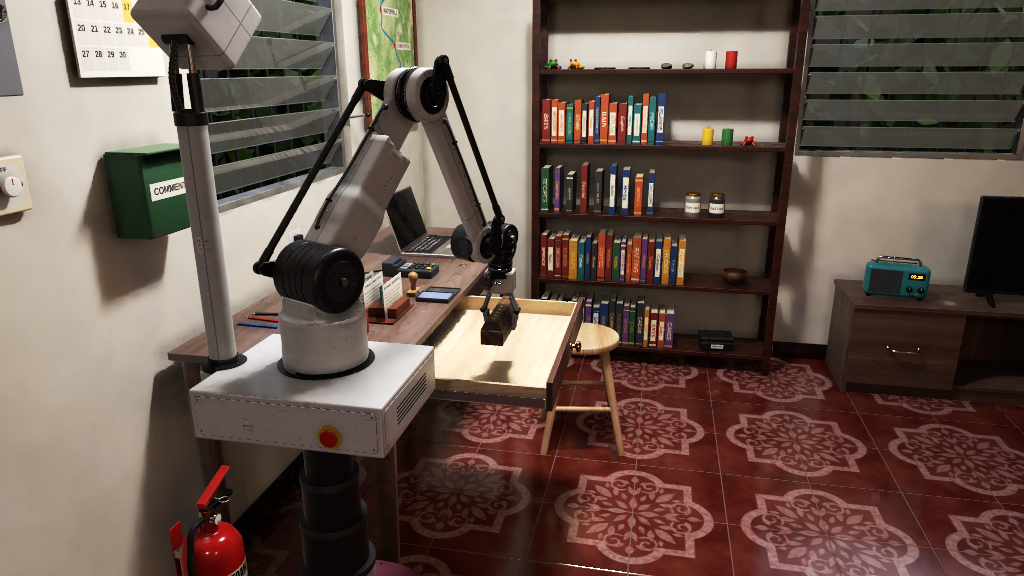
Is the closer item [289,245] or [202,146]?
[202,146]

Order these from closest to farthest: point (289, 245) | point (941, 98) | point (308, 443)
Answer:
point (308, 443) → point (289, 245) → point (941, 98)

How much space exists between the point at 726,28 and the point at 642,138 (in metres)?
0.662

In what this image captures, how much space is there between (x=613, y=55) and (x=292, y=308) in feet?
8.537

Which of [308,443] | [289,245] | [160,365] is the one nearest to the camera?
[308,443]

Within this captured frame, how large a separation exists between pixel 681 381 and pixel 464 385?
1918 millimetres

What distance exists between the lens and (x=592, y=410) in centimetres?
277.7

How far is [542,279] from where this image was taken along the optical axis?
11.853 ft

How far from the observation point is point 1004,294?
3157mm

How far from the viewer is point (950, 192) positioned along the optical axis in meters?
3.354

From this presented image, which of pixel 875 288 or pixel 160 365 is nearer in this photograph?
pixel 160 365

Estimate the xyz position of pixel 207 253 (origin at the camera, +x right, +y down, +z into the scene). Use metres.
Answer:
(-0.576, -0.065, 1.337)

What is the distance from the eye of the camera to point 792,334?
3.705m

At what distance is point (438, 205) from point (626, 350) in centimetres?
128.8

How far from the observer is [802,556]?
2.219 metres

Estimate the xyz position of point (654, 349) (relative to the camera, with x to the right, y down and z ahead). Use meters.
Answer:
(0.725, 0.313, 3.599)

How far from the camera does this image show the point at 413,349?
1.490 m

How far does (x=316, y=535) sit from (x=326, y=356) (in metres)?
0.390

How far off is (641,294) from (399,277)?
76.98 inches

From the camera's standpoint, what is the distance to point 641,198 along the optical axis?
3402 millimetres

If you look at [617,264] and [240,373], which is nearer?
[240,373]

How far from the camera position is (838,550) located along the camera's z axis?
2246mm

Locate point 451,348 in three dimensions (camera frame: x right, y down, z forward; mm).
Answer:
(-183, 183, 2144)
